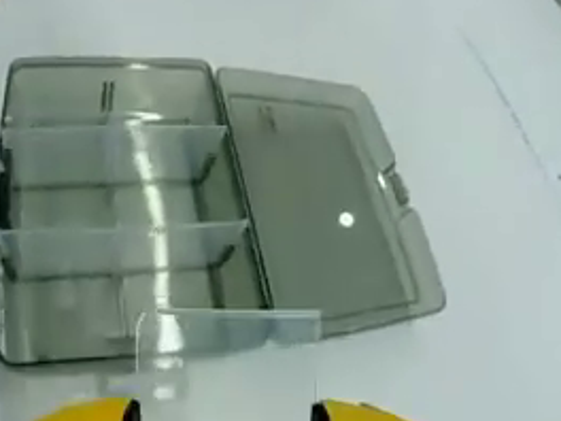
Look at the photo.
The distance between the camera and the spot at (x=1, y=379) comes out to 17.2 centimetres.
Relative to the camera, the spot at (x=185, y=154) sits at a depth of 23.6 centimetres.
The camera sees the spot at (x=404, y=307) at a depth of 24.3 centimetres.
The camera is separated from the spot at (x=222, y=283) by 23.0 centimetres.
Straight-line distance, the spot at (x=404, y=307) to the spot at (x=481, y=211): 15.9 centimetres.
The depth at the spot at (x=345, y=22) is 41.4 centimetres.
